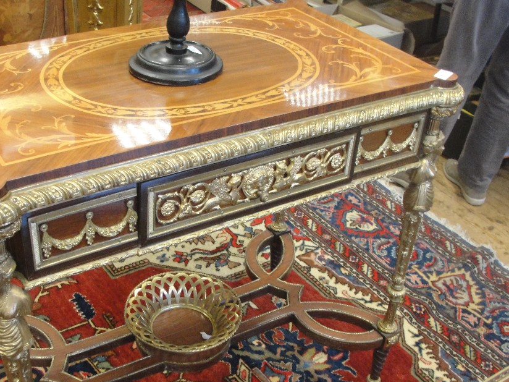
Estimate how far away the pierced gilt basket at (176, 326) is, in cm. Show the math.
Edges: (124, 318), (242, 318)
True size ~ 34.1 cm
Apparent size = 242 - 124 = 118 px
Focal length ~ 600 px
Depth = focal length * true size / apparent size = 600 * 34.1 / 118 = 173.4 cm
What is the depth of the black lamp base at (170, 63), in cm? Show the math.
Edges: (128, 63), (223, 66)
True size ~ 20.8 cm
Apparent size = sqrt((223 - 128)**2 + (66 - 63)**2) = 95 px
Depth = focal length * true size / apparent size = 600 * 20.8 / 95 = 131.4 cm
